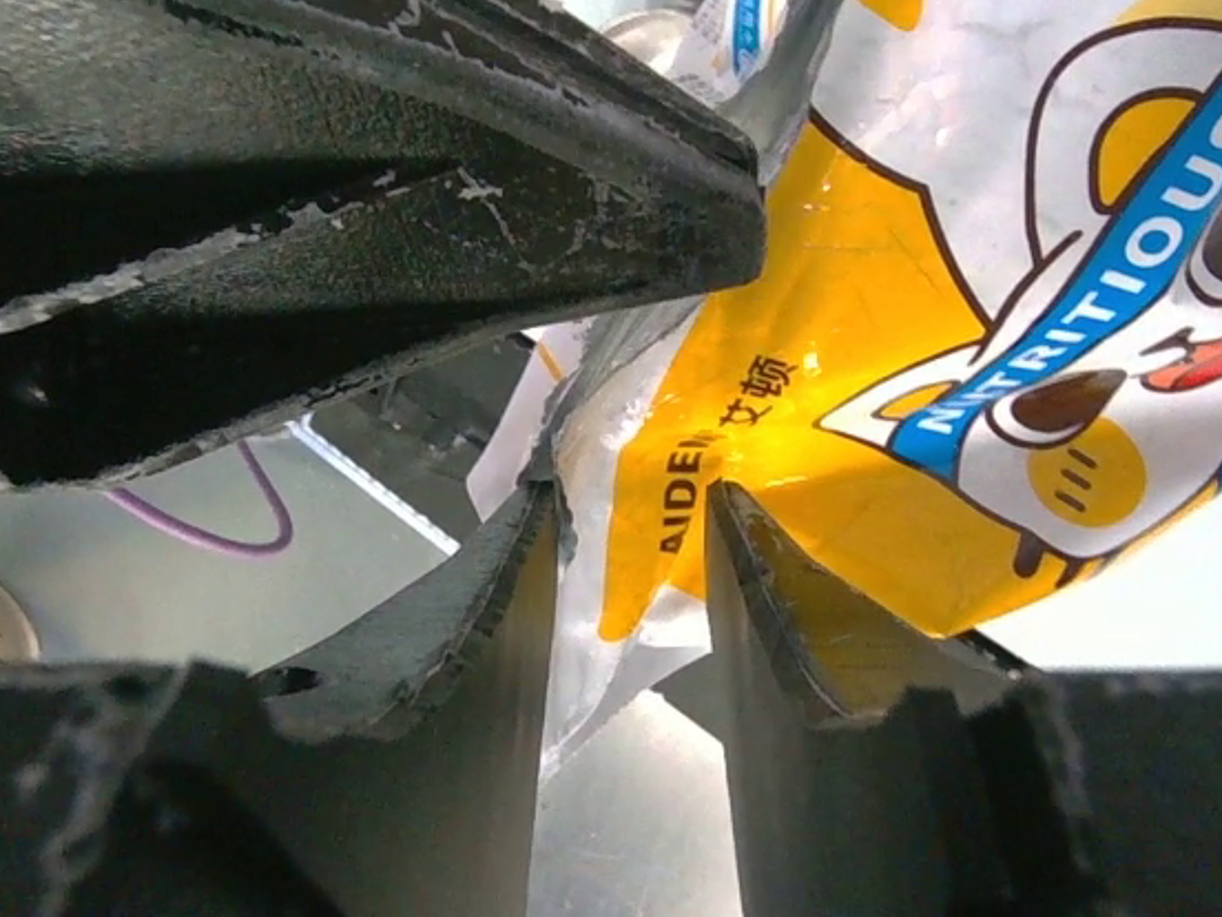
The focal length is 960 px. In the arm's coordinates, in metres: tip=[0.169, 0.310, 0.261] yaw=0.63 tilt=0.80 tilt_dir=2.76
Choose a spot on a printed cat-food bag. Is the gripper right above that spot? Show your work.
Printed cat-food bag: pixel (1183, 63)
Where the gripper would land: (685, 465)
Gap right in the picture ≈ 0.069 m
Gap up in the picture ≈ 0.065 m
Picture right, in the arm's axes = (cos(yaw), sin(yaw)) = (cos(0.63), sin(0.63)) = (0.808, 0.589)
Picture up, in the arm's axes = (-sin(yaw), cos(yaw)) = (-0.589, 0.808)
Move = gap right × picture right + gap up × picture up = 0.069 × (0.808, 0.589) + 0.065 × (-0.589, 0.808) = (0.017, 0.093) m
Target = tip + move = (0.169, 0.310) + (0.017, 0.093) = (0.186, 0.403) m
Length of the move = √(0.017² + 0.093²) = 0.095 m
Lined up (within 0.02 m)? 0.095 ≥ 0.02, so no
